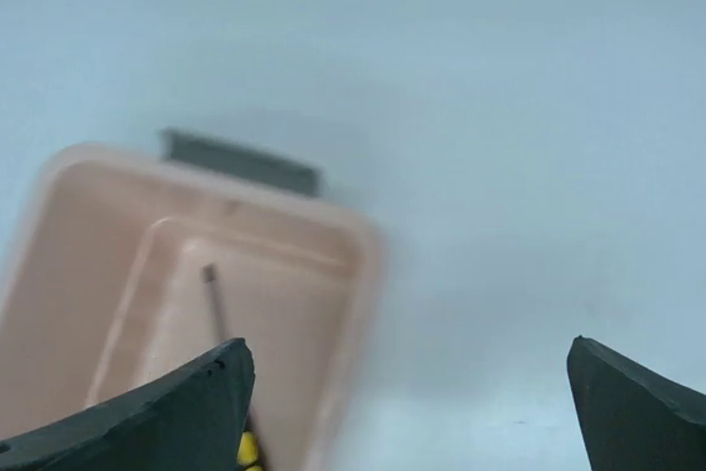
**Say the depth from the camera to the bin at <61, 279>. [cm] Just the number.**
34.7

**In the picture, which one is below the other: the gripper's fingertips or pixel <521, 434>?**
pixel <521, 434>

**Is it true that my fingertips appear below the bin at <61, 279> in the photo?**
yes

